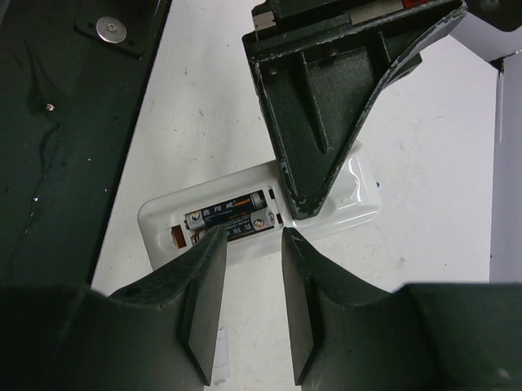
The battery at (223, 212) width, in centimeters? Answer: Somewhere near 1.0 cm.
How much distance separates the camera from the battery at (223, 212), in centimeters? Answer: I'd estimate 17.2 cm.
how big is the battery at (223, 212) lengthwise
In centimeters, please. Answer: 4.4 cm.
